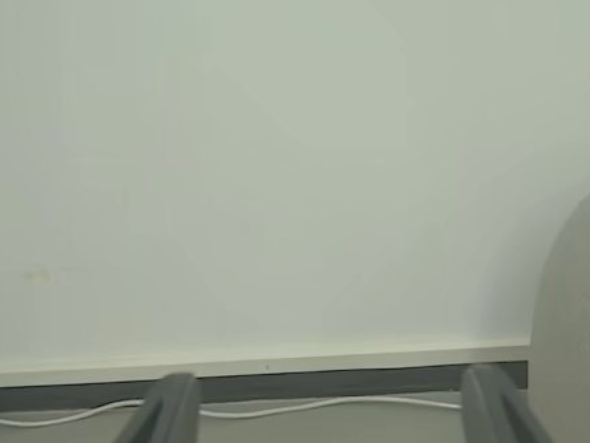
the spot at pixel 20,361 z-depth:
88.4 cm
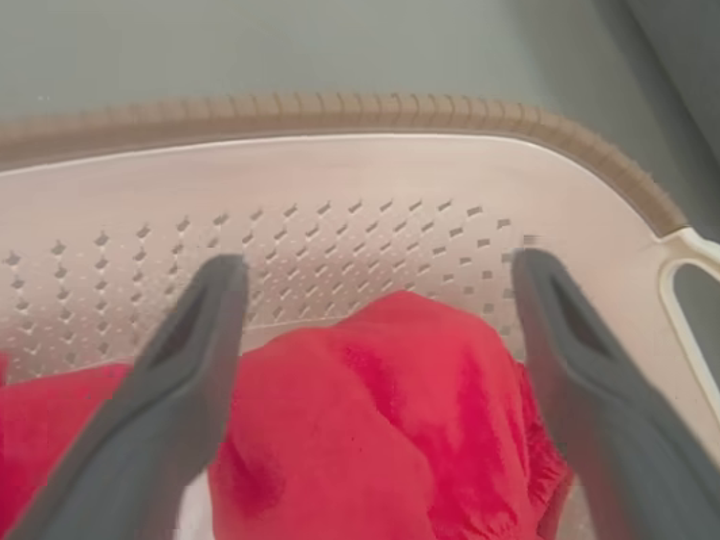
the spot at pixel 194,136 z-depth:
20.3 cm
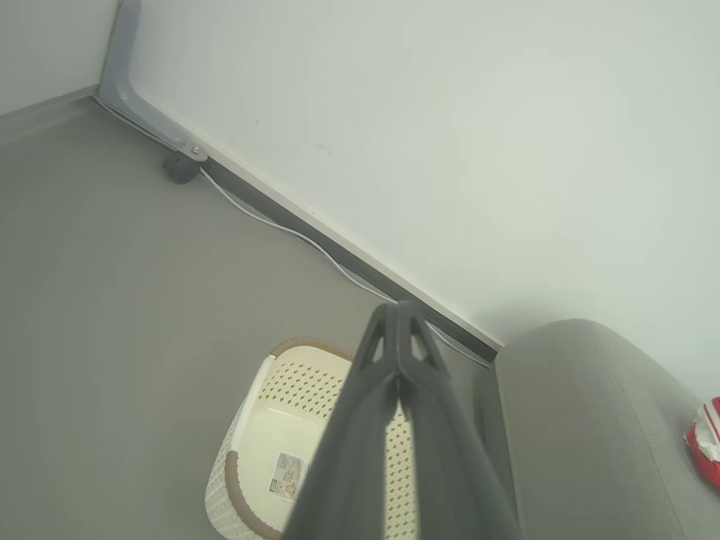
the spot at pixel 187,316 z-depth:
59.6 cm
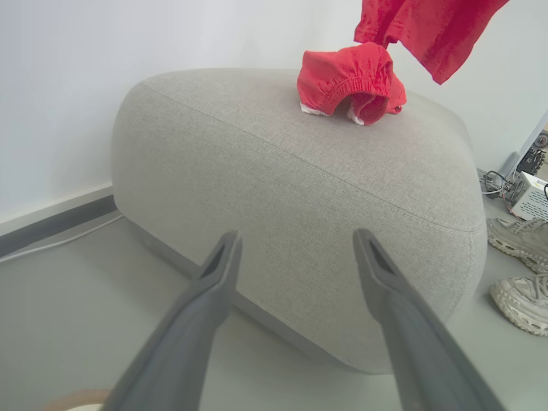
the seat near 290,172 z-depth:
32.0 cm
